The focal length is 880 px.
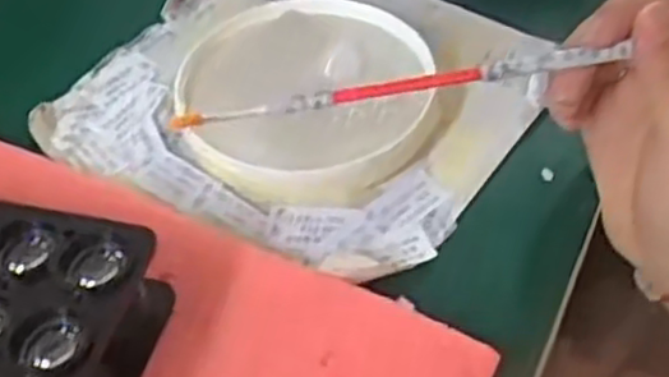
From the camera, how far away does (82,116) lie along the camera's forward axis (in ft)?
1.402

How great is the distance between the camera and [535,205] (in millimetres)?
379

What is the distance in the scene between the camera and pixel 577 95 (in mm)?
336

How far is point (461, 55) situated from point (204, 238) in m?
0.173

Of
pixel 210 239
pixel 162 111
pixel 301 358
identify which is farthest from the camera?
pixel 162 111

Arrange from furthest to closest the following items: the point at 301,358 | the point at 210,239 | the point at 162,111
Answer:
the point at 162,111 → the point at 210,239 → the point at 301,358

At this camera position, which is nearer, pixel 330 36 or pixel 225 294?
pixel 225 294

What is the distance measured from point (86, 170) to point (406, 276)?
15.3 centimetres

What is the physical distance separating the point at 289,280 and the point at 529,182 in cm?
11.7

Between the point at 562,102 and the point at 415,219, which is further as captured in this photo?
the point at 415,219

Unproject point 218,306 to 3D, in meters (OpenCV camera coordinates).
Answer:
(-0.044, 0.045, 0.346)

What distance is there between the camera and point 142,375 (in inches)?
12.94

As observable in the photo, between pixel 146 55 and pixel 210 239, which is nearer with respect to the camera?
pixel 210 239

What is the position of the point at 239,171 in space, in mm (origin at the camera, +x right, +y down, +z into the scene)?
(-41, -7, 381)

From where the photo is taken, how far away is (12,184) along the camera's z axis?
15.53 inches

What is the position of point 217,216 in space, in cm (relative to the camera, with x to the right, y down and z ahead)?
(-5.0, 1.2, 38.4)

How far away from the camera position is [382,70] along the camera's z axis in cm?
42.4

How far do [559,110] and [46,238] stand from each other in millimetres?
199

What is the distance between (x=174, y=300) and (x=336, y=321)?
2.51 inches

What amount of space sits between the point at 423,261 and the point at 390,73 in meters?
0.107

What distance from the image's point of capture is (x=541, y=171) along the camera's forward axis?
0.389 m

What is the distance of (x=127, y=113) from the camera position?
42.8 cm

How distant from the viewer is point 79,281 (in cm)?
31.2
